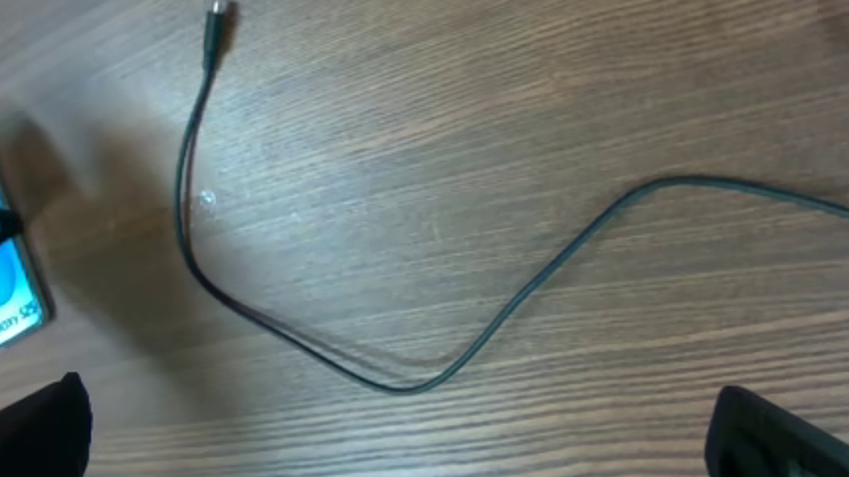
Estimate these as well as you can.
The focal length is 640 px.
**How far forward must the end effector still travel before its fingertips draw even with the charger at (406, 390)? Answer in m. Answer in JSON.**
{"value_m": 0.195}

